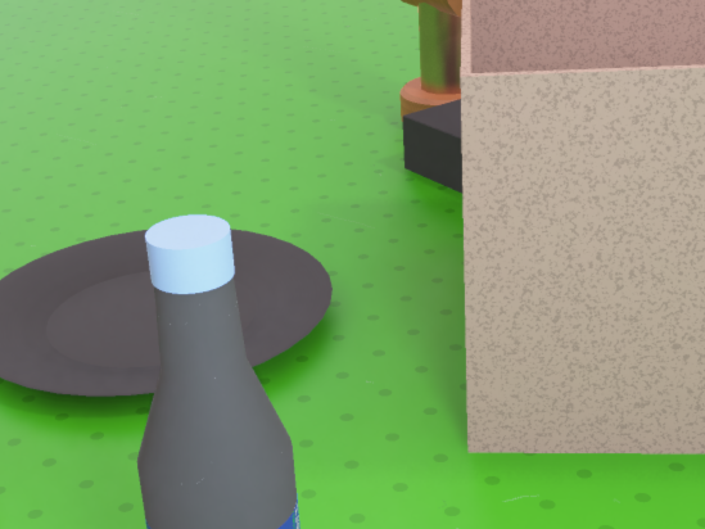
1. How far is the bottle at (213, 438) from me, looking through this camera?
45.7 cm
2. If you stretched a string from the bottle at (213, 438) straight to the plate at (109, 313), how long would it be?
45.5 cm
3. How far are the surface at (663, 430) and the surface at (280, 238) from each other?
39.5 cm
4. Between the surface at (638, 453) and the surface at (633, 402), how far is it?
3.3 cm
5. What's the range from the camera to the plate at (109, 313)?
89.5 cm
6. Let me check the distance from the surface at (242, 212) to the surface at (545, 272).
43.8 cm
